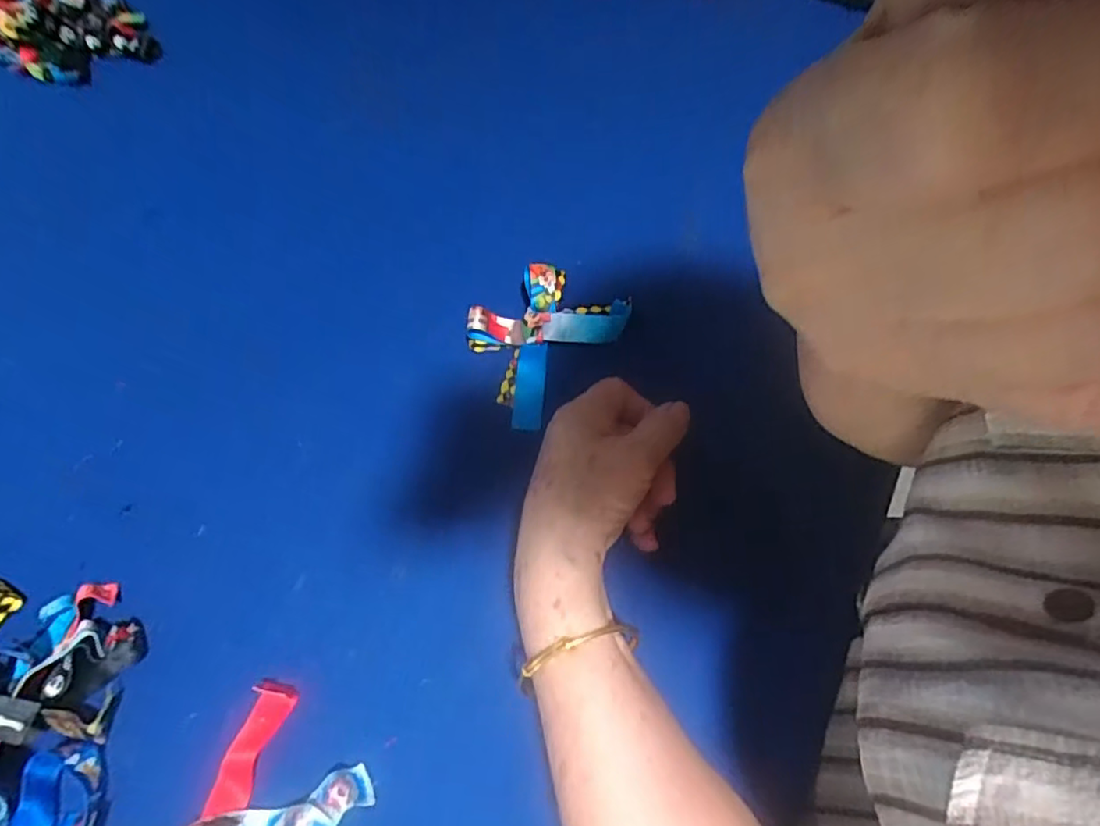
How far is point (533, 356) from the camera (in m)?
0.420
